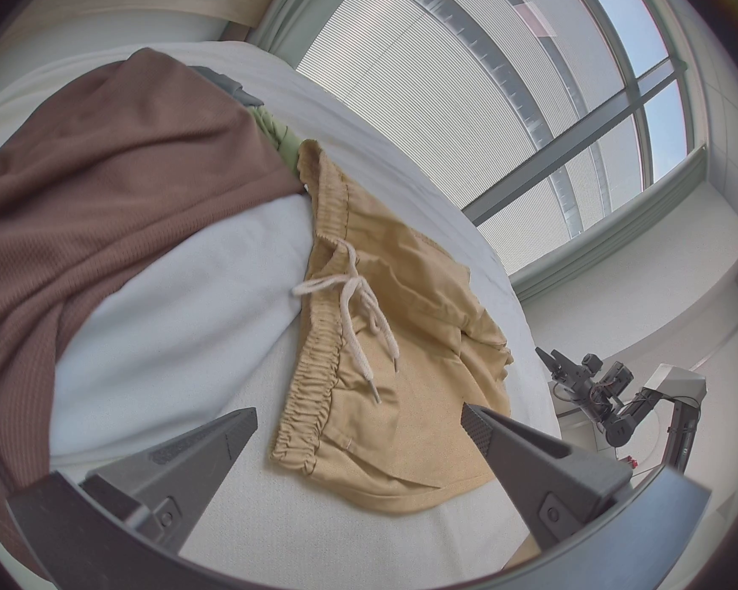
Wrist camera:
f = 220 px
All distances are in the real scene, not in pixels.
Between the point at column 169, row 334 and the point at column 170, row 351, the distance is 8 mm.
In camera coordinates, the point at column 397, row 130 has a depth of 1027 mm.
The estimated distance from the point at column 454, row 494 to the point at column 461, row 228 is 878 mm.
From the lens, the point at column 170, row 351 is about 83 mm away.
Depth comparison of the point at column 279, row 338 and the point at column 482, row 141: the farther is the point at column 482, row 141.
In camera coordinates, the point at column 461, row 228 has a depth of 853 mm.
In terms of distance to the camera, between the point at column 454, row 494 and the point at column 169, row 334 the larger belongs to the point at column 454, row 494.
